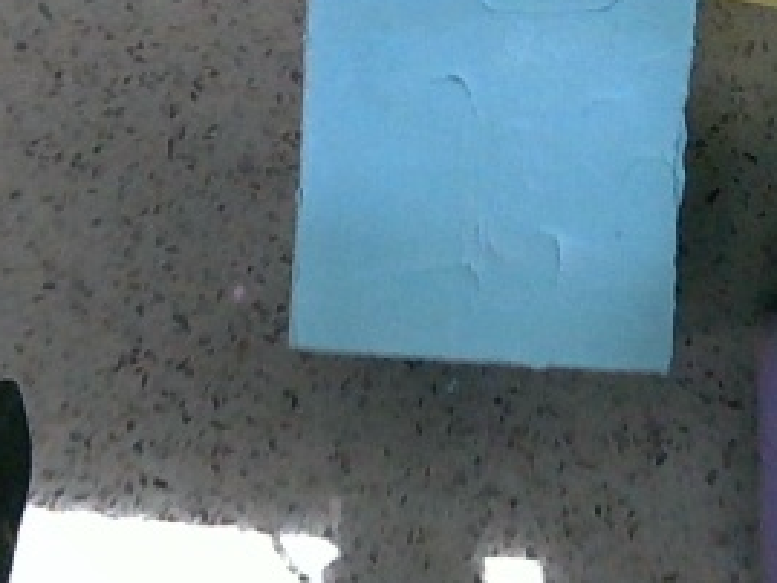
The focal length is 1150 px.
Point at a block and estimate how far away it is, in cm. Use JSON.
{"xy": [495, 105], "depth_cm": 16.3}
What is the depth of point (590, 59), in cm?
16.3
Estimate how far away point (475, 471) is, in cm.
21.4
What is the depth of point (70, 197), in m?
0.219
